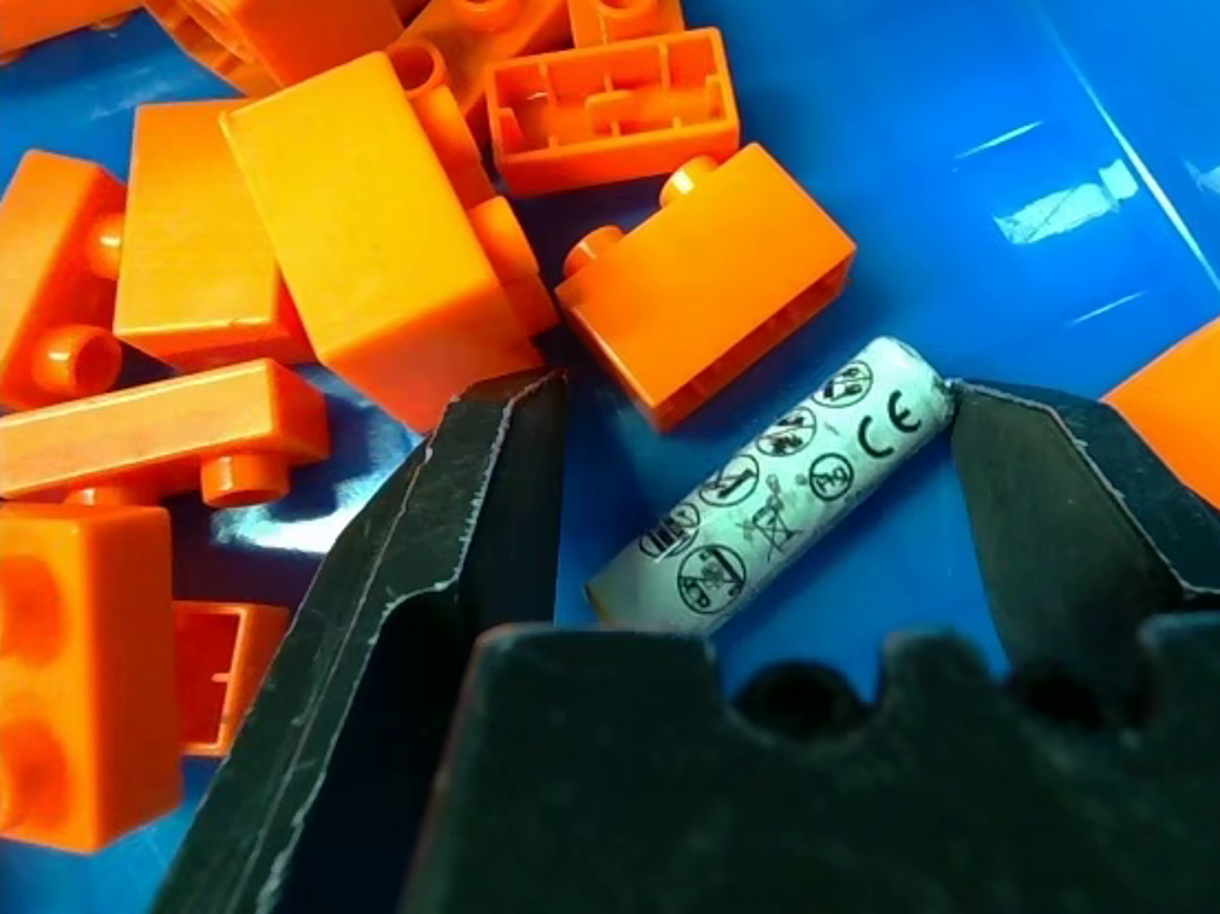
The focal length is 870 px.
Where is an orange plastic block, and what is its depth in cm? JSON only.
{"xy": [707, 285], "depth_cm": 9.9}
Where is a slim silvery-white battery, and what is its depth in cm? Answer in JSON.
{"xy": [777, 480], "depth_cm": 9.5}
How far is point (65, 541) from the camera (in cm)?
7.7
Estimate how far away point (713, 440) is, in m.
0.109
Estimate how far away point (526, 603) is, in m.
0.090
